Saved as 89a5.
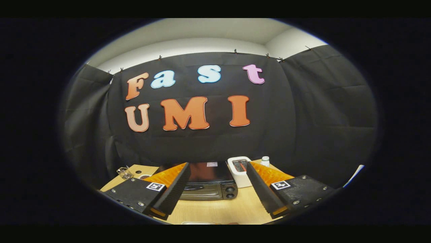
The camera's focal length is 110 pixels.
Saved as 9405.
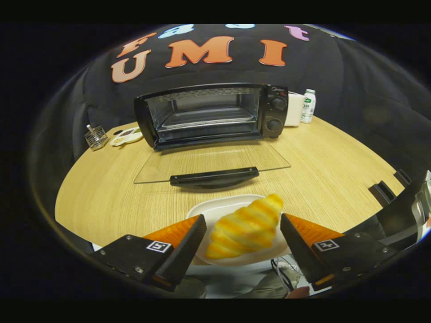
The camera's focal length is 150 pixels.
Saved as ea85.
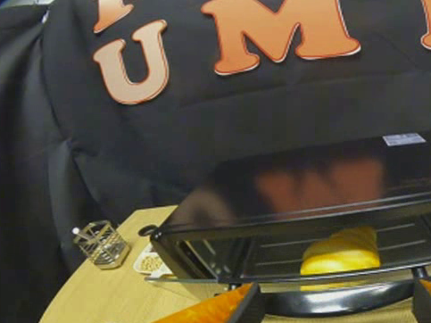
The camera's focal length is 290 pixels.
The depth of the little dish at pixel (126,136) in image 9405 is 54 cm.
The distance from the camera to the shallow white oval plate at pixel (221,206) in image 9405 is 22 cm.
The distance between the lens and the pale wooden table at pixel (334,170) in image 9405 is 26 cm.
